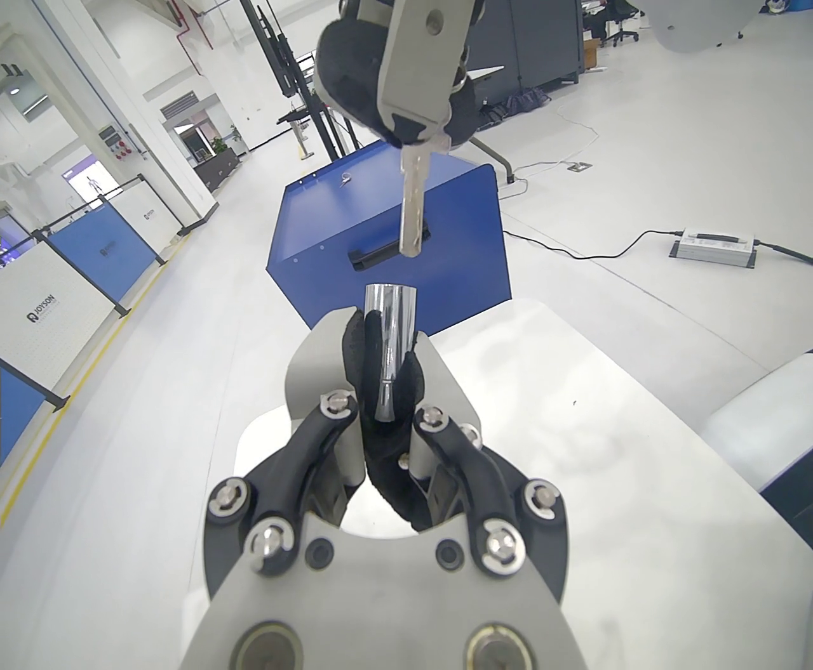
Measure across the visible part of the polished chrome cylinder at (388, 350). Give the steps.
Physical span ≈ 5.0 cm
Opposite edges: (385, 421), (391, 284)
Span in pixels = √((391 - 385)² + (421 - 284)²) = 137 px
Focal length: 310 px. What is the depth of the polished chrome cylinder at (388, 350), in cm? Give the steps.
Depth = focal length · physical span / span in pixels = 310 · 5.0 / 137 = 11.3 cm
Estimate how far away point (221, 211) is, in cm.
552.7
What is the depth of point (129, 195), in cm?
427.6
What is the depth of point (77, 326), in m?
2.948
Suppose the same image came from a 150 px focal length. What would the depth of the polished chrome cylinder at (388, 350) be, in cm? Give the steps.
Depth = focal length · physical span / span in pixels = 150 · 5.0 / 137 = 5.5 cm
